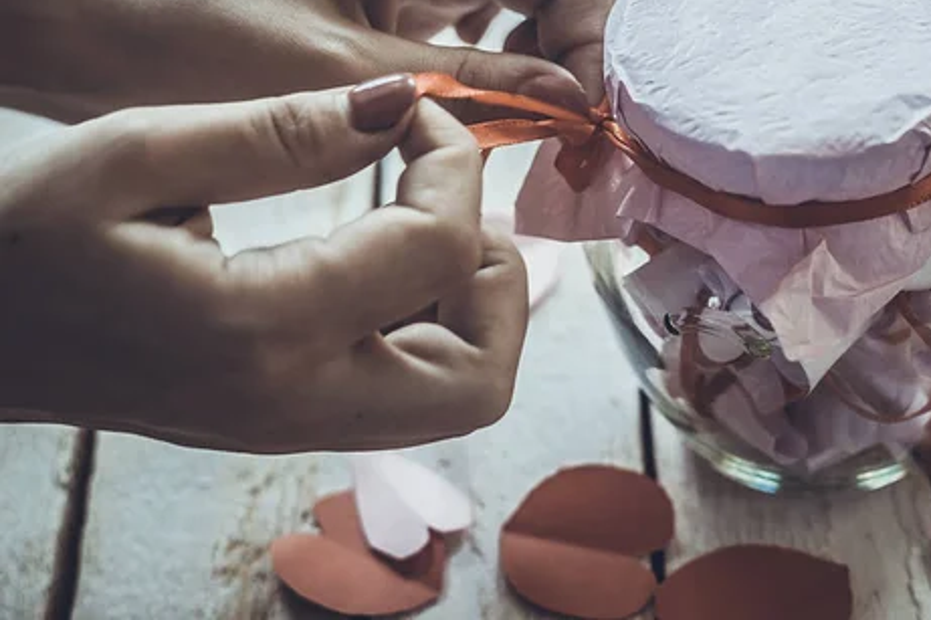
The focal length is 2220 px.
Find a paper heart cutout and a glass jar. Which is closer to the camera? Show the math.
Paper heart cutout: pixel (354, 538), depth ≈ 51.3 cm
Glass jar: pixel (808, 192), depth ≈ 42.3 cm
Depths: 42.3 < 51.3
Closer: glass jar
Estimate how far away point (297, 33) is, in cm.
47.1
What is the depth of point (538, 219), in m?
0.476
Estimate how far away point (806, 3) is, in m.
0.448
